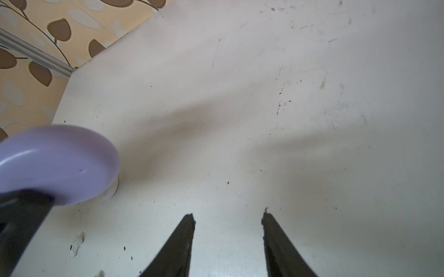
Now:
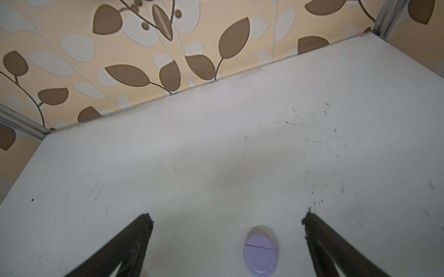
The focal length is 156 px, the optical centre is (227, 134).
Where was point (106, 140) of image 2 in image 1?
[106, 70]
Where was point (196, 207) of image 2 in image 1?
[163, 118]
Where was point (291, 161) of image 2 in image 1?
[264, 58]
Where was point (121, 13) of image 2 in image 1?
out of view
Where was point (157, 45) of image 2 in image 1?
out of view
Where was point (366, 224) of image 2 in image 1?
[341, 125]
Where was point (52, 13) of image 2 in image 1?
out of view
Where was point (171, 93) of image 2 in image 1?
[158, 10]
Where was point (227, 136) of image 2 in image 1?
[201, 44]
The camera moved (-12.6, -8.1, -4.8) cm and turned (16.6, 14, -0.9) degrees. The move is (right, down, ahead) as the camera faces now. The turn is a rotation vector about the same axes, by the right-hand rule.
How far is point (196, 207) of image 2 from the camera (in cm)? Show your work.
Same point in image 1: (163, 118)
Lens distortion: small
Without the rotation = (163, 118) rotated by (-16.6, -14, 0.9) degrees = (111, 163)
Disparity in x = 111 − 196 = -85 px
Pixels from centre = 111 − 227 = -116 px
Depth = (focal length × move right − pixels from centre × move ahead) / disparity = (156 × (-12.6) − (-116) × (-4.8)) / (-85) = (-1965.6 − 556.8) / (-85) = -2522.4 / (-85) = 29.7 cm
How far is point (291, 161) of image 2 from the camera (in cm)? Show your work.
Same point in image 1: (264, 58)
Lens distortion: small, but non-square pixels can throw off triangulation
Depth by eye ≈ 30.0 cm
